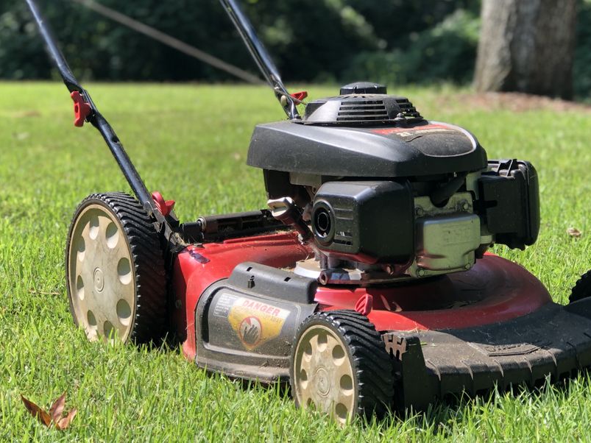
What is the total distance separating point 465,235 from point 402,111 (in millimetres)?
412

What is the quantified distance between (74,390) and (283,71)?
18.0 m

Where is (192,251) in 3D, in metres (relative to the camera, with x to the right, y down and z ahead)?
(-0.29, 0.08, 2.90)

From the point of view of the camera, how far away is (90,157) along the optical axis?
22.4 feet

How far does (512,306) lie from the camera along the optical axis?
8.71 ft

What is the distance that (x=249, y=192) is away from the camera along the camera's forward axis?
531cm

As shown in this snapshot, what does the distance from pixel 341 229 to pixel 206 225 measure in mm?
687

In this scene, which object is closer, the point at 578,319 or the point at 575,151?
the point at 578,319

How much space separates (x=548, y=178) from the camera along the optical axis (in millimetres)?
5627

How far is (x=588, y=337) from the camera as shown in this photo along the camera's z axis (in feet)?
8.28

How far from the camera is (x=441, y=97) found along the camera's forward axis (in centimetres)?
1064

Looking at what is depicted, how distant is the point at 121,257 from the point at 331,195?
30.3 inches

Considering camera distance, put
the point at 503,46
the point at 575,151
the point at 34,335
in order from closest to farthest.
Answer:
the point at 34,335 < the point at 575,151 < the point at 503,46

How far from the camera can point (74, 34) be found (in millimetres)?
19626

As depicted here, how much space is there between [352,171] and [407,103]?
39 centimetres

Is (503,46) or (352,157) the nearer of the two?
(352,157)

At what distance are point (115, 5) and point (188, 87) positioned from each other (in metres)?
3.54

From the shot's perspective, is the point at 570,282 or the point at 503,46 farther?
the point at 503,46

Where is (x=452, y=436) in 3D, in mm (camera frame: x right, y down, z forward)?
(340, 467, 2237)

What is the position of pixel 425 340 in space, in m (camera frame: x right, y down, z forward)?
(0.31, 0.28, 2.44)

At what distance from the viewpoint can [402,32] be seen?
21226 millimetres

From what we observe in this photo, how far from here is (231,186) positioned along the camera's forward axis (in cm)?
554

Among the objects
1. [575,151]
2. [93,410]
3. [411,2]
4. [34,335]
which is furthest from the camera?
[411,2]
